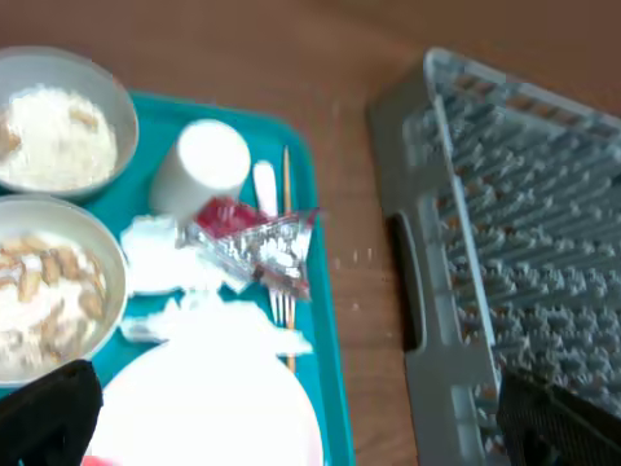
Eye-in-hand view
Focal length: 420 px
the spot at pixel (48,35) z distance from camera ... 37 centimetres
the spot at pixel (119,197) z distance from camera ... 35 centimetres
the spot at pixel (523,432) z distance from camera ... 9 centimetres
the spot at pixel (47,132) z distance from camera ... 33 centimetres
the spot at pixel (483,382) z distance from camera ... 36 centimetres
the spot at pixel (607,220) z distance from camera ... 63 centimetres
